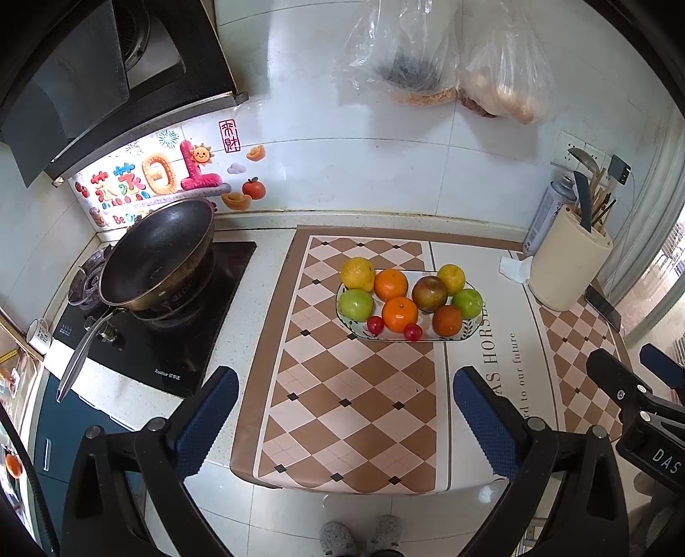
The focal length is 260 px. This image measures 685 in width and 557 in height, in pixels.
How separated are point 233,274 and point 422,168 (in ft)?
1.590

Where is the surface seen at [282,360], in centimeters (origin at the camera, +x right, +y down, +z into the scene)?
(-10.6, 12.0, 43.4)

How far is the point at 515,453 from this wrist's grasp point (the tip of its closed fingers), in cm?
9.3

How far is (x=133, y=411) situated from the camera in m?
0.352

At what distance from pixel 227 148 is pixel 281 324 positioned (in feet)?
1.373

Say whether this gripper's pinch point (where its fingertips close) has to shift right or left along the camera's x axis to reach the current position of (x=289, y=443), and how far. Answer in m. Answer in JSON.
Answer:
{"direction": "left", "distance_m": 0.083}

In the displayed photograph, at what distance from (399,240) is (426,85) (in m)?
0.374

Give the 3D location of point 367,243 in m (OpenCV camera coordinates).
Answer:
(0.054, -0.111, 0.614)

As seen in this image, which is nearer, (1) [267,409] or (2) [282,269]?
(1) [267,409]

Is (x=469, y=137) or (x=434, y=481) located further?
(x=469, y=137)

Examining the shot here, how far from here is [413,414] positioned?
366mm

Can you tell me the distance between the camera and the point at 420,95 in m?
0.346

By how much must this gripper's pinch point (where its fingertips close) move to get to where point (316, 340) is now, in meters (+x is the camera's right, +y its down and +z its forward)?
(-0.049, 0.054, 0.327)

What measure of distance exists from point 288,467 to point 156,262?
0.531 meters

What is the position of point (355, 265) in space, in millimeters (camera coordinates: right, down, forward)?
(20, -42, 455)

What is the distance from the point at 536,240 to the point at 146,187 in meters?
1.082

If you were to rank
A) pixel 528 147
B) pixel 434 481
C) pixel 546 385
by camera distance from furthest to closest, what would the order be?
pixel 528 147 → pixel 546 385 → pixel 434 481

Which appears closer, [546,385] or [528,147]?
[546,385]

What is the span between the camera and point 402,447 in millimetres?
335

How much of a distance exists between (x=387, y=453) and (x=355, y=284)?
0.285 metres

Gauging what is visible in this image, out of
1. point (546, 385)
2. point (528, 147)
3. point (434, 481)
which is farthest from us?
point (528, 147)

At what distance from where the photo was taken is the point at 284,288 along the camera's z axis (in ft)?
1.753

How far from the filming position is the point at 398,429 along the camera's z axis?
354 mm

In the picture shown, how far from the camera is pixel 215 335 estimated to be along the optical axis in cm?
46.1

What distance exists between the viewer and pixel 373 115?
1.411 ft

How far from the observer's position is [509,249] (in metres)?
0.594

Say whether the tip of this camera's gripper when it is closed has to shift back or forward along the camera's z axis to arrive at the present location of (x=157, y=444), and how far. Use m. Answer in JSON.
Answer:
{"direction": "back", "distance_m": 0.076}
